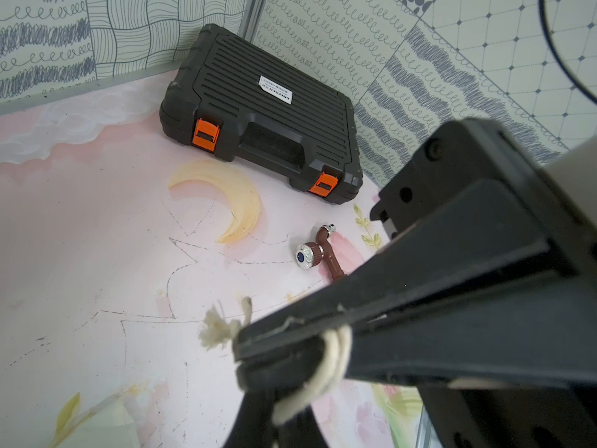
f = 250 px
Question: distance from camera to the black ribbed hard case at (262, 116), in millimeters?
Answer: 431 mm

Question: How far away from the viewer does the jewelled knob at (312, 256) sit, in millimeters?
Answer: 399 mm

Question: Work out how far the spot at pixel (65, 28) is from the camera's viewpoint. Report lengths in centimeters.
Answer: 32.1 cm

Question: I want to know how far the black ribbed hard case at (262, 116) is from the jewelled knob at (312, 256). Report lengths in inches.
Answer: 9.5 in

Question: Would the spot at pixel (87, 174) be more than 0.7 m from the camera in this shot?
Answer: no

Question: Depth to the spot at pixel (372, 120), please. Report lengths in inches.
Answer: 25.3 in

